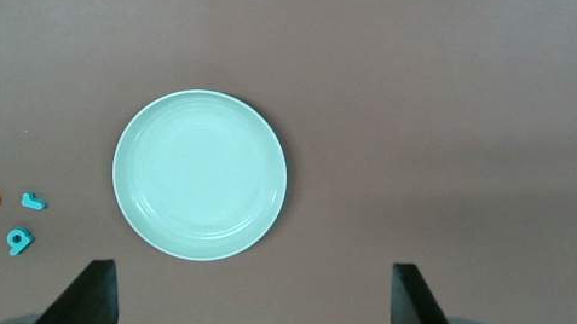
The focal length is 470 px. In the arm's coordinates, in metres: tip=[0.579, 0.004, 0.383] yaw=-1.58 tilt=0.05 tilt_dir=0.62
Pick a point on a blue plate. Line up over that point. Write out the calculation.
Blue plate: at (198, 168)
Going straight down, the gripper lands at: (286, 128)
Error right in the image ≈ -0.104 m
Error up in the image ≈ -0.046 m
Image right, in the arm's axes = (cos(yaw), sin(yaw)) = (cos(-1.58), sin(-1.58)) = (-0.009, -1.000)
Image up, in the arm's axes = (-sin(yaw), cos(yaw)) = (1.000, -0.009)
Move = error right × image right + error up × image up = -0.104 × (-0.009, -1.000) + (-0.046) × (1.000, -0.009) = (-0.045, 0.104) m
Goal = tip + move = (0.579, 0.004) + (-0.045, 0.104) = (0.534, 0.108) m
Distance to move = √((-0.045)² + 0.104²) = 0.113 m
Already lined up (within 0.02 m)? 0.113 ≥ 0.02, so no
